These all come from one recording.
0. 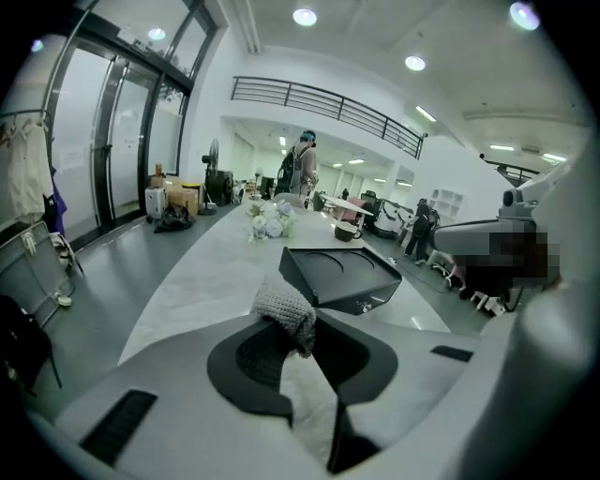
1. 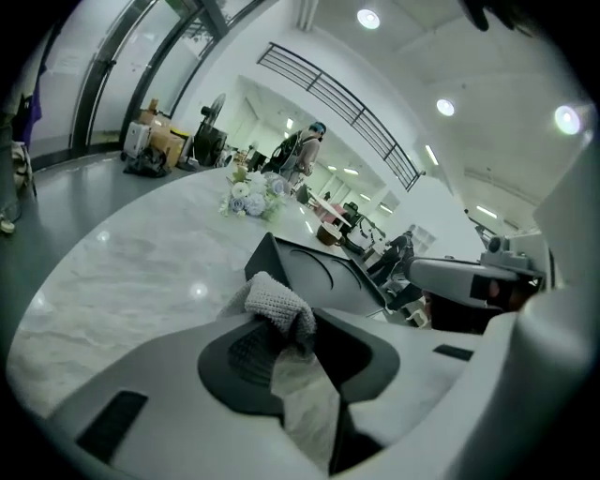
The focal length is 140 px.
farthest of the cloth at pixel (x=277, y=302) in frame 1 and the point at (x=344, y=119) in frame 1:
point at (x=344, y=119) in frame 1
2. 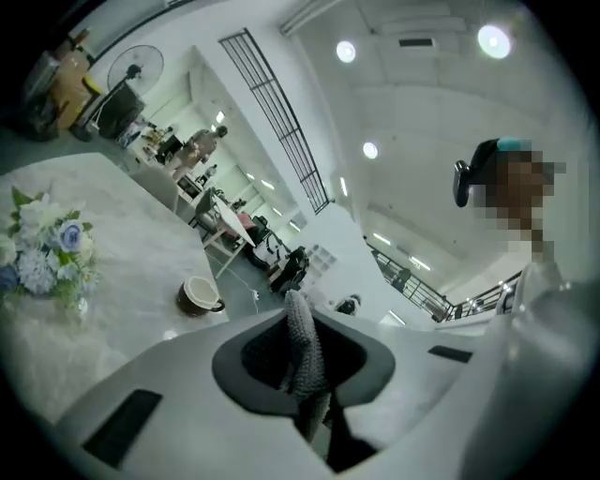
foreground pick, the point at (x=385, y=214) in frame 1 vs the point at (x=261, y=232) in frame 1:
point at (x=261, y=232) in frame 1
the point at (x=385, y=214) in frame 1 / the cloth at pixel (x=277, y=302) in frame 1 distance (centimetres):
563.9
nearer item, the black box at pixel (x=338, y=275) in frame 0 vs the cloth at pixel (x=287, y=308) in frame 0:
cloth
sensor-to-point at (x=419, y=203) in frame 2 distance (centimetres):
385.3
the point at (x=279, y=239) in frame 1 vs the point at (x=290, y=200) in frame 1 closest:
point at (x=279, y=239) in frame 1
